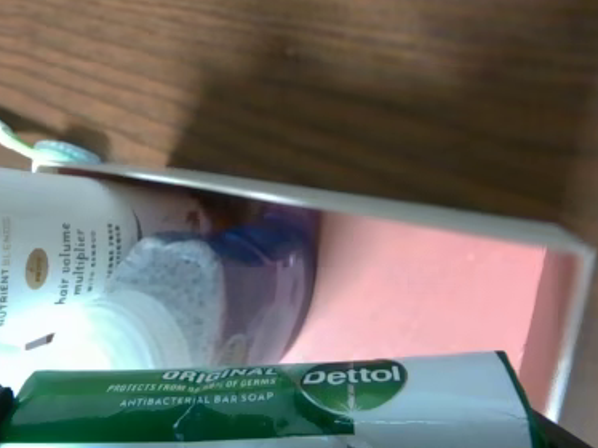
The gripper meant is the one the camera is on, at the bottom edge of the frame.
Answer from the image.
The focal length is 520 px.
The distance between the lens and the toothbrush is 29.6cm.
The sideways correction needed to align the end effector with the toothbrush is 11.1cm left.
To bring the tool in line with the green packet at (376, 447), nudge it right.
